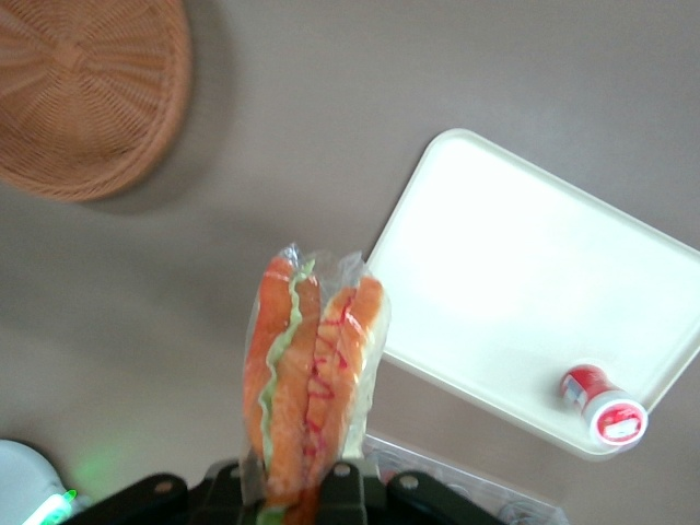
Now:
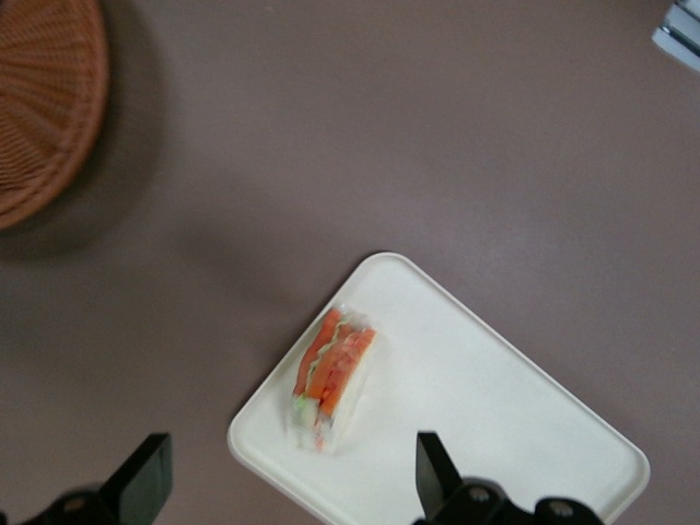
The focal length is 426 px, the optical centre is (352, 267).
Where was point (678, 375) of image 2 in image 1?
out of view
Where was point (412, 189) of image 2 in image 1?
[463, 65]
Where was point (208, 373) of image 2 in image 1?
hidden
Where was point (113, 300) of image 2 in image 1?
[224, 228]
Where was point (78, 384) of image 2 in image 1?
[212, 305]
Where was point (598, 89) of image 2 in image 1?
out of view
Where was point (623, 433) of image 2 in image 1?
out of view
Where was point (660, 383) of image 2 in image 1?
out of view
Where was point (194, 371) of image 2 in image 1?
hidden
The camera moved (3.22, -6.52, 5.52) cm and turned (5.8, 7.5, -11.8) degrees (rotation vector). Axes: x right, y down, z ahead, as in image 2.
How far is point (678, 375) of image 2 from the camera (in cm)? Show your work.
In image 1: out of view, so can't triangulate
Depth ≈ 42.4 cm
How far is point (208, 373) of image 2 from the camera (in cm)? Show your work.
In image 1: hidden, so can't triangulate
Depth ≈ 42.5 cm
